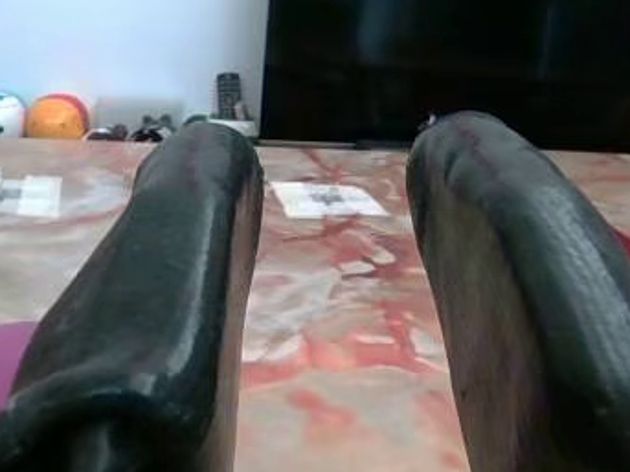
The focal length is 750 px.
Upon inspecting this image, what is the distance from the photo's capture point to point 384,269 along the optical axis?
0.584 meters

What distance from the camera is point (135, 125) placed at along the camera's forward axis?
1454mm

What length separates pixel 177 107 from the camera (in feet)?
4.809

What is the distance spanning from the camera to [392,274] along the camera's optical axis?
1.897 feet

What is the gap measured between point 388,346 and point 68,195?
37.0cm

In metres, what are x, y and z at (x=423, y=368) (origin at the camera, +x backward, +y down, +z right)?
(-0.446, 0.080, 0.064)

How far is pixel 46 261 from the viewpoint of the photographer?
542 millimetres

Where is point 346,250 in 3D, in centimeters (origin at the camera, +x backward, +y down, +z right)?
(-61.4, 1.2, 2.4)

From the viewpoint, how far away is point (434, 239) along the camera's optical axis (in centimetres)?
9.7

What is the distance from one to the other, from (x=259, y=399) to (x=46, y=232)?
28.7 centimetres

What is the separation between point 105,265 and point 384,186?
0.743 metres

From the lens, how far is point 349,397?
40.9cm

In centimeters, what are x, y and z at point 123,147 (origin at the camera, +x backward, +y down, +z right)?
(-86.3, -10.5, -22.9)

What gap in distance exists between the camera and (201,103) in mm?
1473

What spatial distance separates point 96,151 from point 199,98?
66.0 centimetres

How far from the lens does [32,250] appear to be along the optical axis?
1.829 feet
